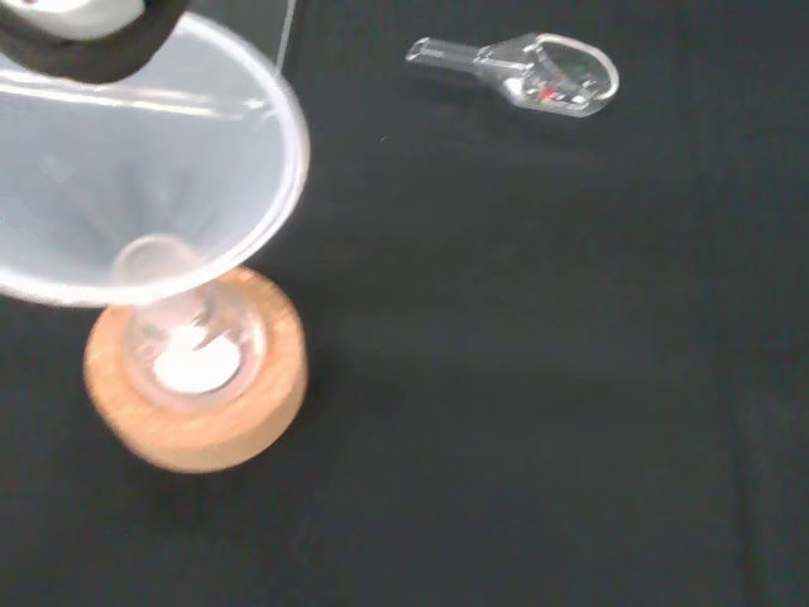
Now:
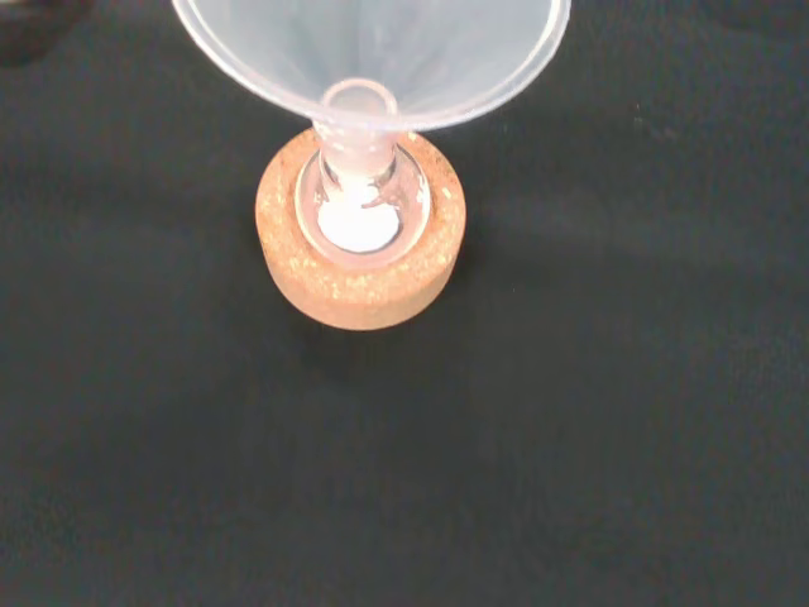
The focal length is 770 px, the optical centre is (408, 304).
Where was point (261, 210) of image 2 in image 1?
[89, 363]
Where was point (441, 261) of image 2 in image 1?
[279, 394]
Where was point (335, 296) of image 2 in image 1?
[170, 441]
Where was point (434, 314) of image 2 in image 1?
[285, 446]
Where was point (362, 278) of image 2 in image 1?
[198, 421]
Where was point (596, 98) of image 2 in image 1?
[437, 218]
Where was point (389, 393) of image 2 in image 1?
[239, 536]
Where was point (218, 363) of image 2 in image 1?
[56, 523]
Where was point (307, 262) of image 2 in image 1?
[139, 411]
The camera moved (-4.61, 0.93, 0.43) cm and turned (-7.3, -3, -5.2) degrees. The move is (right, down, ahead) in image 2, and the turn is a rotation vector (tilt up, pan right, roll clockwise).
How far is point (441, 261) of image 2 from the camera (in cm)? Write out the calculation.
In image 1: (279, 394)
Lens distortion: small
Corrected for the turn = (279, 394) rotated by (7.3, 3, 5.2) degrees = (318, 285)
Shift in x = 318 − 441 = -123 px
Pixels from centre = 318 − 408 = -90 px
Depth = (focal length × move right − pixels from centre × move ahead) / shift = (770 × (-4.61) − (-90) × 0.43) / (-123) = (-3549.7 − (-38.7)) / (-123) = -3511 / (-123) = 28.5 cm
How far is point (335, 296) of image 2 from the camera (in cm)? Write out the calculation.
In image 1: (170, 441)
Lens distortion: small
Corrected for the turn = (170, 441) rotated by (7.3, 3, 5.2) degrees = (209, 321)
Shift in x = 209 − 335 = -126 px
Pixels from centre = 209 − 408 = -199 px
Depth = (focal length × move right − pixels from centre × move ahead) / shift = (770 × (-4.61) − (-199) × 0.43) / (-126) = (-3549.7 − (-85.57)) / (-126) = -3464.13 / (-126) = 27.5 cm
